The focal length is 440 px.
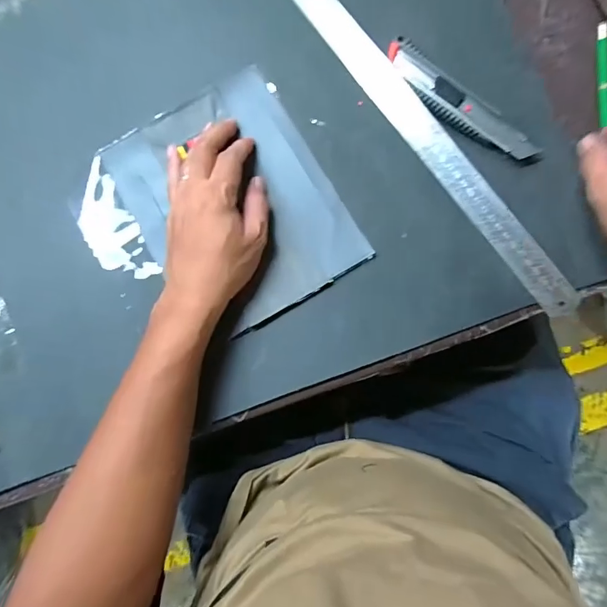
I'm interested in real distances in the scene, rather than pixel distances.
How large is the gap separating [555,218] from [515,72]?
14.0 cm

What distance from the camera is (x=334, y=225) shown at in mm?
391

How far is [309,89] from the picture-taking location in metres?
0.410

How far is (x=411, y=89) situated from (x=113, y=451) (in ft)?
1.287

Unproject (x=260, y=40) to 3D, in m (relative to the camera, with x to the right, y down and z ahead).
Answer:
(-0.042, -0.261, 0.424)

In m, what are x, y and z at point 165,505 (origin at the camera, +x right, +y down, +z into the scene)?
(-0.105, 0.153, 0.337)

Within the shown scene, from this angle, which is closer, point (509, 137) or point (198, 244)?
point (198, 244)

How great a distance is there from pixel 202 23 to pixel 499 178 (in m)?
0.331

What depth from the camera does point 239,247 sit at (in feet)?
1.168

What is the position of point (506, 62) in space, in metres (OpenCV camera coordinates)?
(0.187, -0.223, 0.395)

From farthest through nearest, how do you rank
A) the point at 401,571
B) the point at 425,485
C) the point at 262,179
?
the point at 262,179 → the point at 425,485 → the point at 401,571

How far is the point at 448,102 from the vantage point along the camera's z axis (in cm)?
38.8

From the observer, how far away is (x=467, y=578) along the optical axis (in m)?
0.280

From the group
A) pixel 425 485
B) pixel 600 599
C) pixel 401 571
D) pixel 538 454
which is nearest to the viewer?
pixel 401 571

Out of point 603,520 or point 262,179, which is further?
point 603,520

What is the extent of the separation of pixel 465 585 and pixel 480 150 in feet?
1.136

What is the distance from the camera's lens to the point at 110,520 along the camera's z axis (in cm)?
30.3

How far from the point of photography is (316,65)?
0.414m

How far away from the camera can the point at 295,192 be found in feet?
1.305

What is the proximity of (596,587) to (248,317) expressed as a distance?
124.4 centimetres

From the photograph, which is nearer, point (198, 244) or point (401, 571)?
point (401, 571)

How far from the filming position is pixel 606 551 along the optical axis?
1.095m

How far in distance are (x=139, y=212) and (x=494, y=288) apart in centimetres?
33.4
